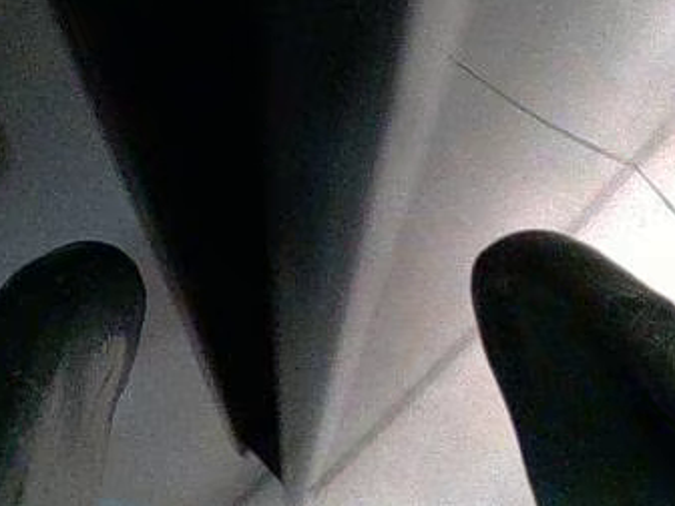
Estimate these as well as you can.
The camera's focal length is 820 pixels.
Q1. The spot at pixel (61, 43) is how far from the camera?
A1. 8.5 centimeters

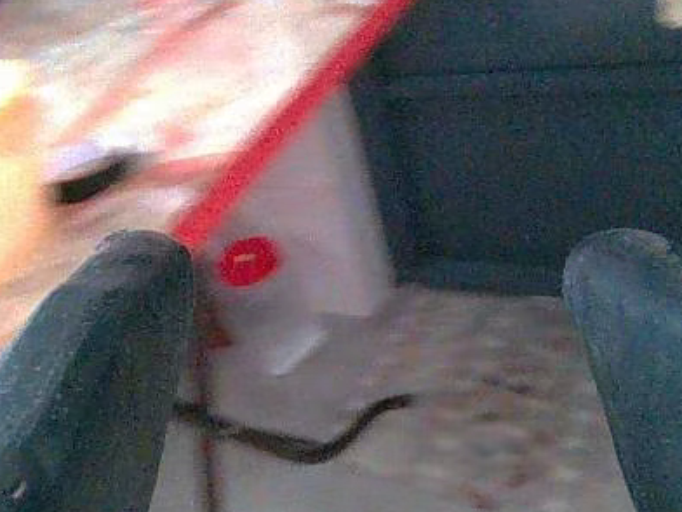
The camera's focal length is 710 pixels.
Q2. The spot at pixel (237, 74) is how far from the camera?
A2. 39.7 centimeters

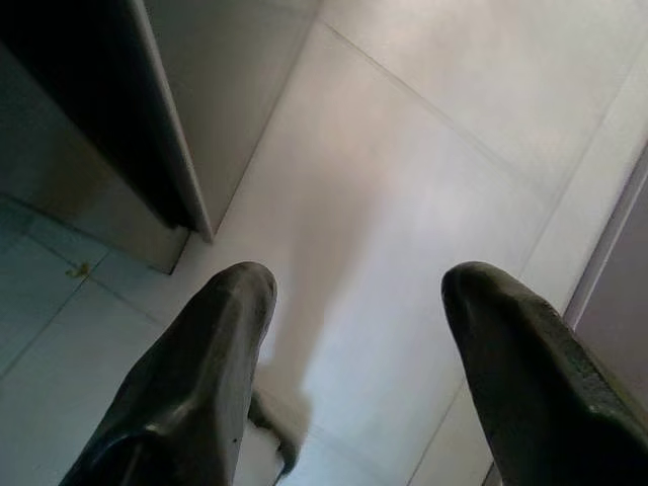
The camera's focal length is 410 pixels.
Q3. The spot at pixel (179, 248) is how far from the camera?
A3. 58.4 centimeters

